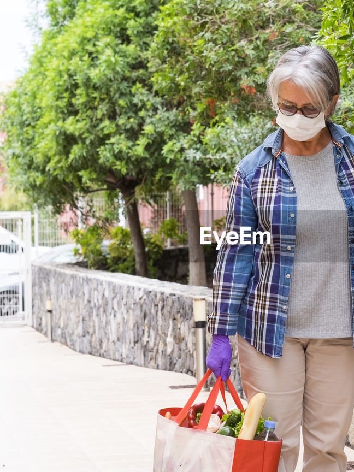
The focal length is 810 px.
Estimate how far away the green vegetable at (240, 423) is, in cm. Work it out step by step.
Opposite edges: (221, 419), (263, 430)
Real size ≈ 14.9 cm
Apparent size = √((263 - 221)² + (430 - 419)²) = 43 px
Depth = focal length · real size / apparent size = 810 · 14.9 / 43 = 280.7 cm
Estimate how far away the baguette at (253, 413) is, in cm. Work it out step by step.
Opposite edges: (260, 392), (245, 439)
Real size ≈ 16.1 cm
Apparent size = √((260 - 245)² + (439 - 392)²) = 49 px
Depth = focal length · real size / apparent size = 810 · 16.1 / 49 = 266.1 cm
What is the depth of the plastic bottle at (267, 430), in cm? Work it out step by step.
Opposite edges: (253, 439), (280, 439)
Real size ≈ 8.9 cm
Apparent size = 280 - 253 = 27 px
Depth = focal length · real size / apparent size = 810 · 8.9 / 27 = 267.0 cm
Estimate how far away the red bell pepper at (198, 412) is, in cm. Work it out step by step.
Opposite edges: (187, 419), (221, 408)
Real size ≈ 12.5 cm
Apparent size = √((221 - 187)² + (419 - 408)²) = 36 px
Depth = focal length · real size / apparent size = 810 · 12.5 / 36 = 281.2 cm
